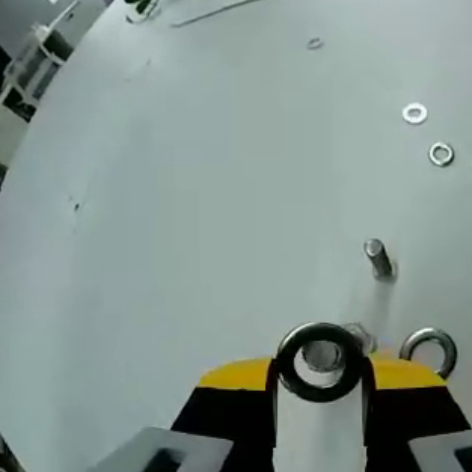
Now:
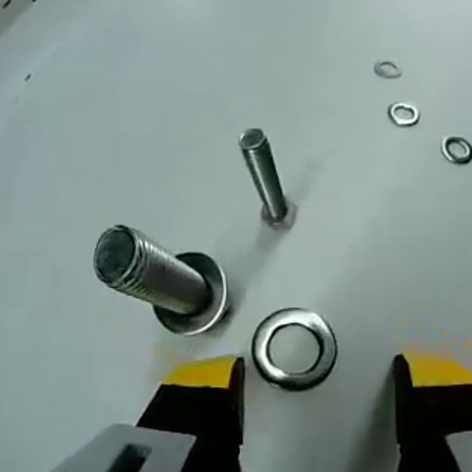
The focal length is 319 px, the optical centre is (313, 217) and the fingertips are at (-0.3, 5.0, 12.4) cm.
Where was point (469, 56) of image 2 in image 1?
[469, 70]
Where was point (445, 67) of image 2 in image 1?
[455, 91]
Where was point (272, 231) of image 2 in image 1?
[383, 284]
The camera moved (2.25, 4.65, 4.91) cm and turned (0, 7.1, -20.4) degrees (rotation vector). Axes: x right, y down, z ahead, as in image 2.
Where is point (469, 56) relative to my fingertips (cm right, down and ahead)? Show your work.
Same point in image 1: (469, 70)
Lens distortion: too large to triangulate
Estimated depth ≈ 20.6 cm
Right of the camera ≈ 12.3 cm
Down from the camera ≈ -12.7 cm
Offset = (right, down, depth) - fingertips = (12.3, -12.7, 20.6) - (-0.3, 5.0, 12.4) = (12.6, -17.7, 8.2) cm
Is that point where the fingertips would close? no
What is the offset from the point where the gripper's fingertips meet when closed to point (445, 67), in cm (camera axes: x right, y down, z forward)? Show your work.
Same point in image 1: (455, 91)
Lens distortion: too large to triangulate
Estimated depth ≈ 19.9 cm
Right of the camera ≈ 9.6 cm
Down from the camera ≈ -10.9 cm
Offset = (right, down, depth) - fingertips = (9.6, -10.9, 19.9) - (-0.3, 5.0, 12.4) = (9.9, -15.9, 7.5) cm
Is that point where the fingertips would close? no
